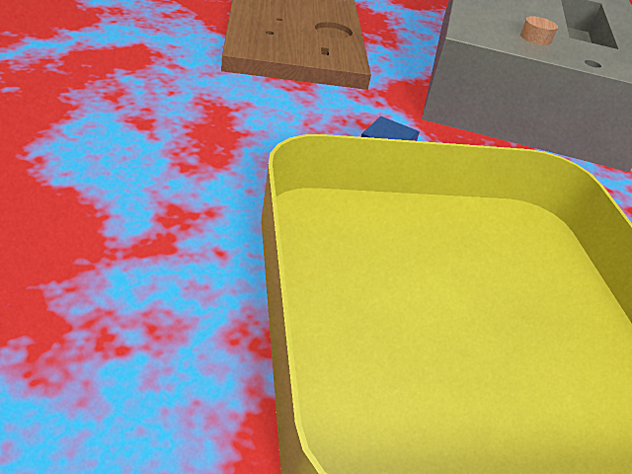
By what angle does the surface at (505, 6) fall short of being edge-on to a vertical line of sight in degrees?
90
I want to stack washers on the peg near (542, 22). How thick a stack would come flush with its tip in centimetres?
1.2
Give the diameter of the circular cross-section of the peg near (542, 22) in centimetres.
2.3
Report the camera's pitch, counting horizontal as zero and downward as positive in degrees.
40
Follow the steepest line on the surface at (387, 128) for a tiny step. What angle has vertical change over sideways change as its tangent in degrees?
0
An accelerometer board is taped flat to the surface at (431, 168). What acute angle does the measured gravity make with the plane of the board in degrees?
0
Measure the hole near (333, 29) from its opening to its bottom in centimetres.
0.5
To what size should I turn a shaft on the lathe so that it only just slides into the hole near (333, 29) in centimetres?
3.3
